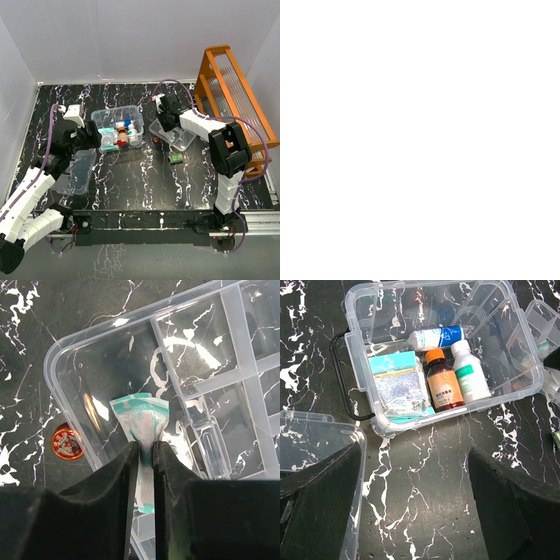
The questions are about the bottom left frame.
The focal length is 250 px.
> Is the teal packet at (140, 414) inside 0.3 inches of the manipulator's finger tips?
no
